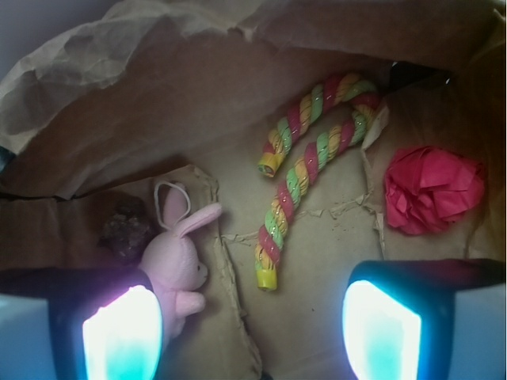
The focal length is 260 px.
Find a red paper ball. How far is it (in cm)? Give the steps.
Pixel: (431, 191)
Edges: (385, 193), (484, 186)
Size in pixels = √((484 - 385)² + (193 - 186)²) = 99 px
Actual size ≈ 5.3 cm
Depth = focal length · actual size / size in pixels = 260 · 5.3 / 99 = 13.9 cm
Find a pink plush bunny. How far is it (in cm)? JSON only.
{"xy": [178, 262], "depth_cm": 15.4}
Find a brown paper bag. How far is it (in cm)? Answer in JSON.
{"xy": [158, 87], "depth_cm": 13.3}
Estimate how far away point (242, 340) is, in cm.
17.1
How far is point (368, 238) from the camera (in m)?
0.179
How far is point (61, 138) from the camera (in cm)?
12.1
